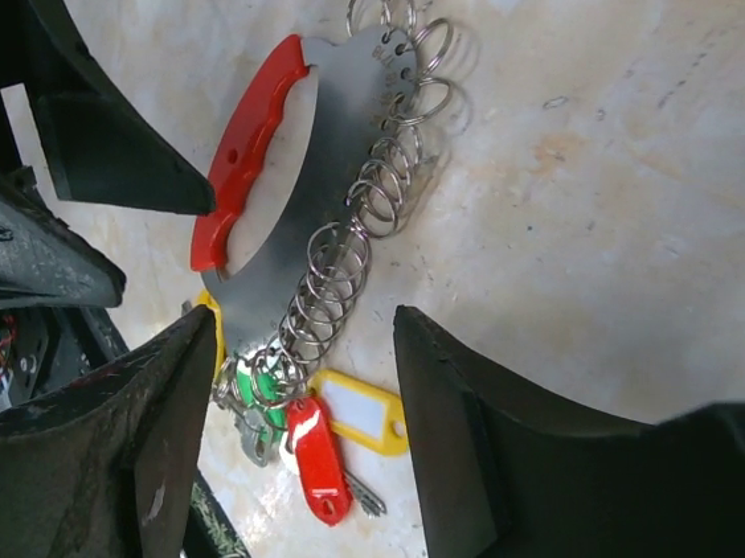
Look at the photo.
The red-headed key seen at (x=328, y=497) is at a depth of 19.3cm.
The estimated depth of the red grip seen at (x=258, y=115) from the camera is 22.6cm.
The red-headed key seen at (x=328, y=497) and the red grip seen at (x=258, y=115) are 15.8cm apart.
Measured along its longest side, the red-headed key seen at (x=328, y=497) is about 4.6cm.
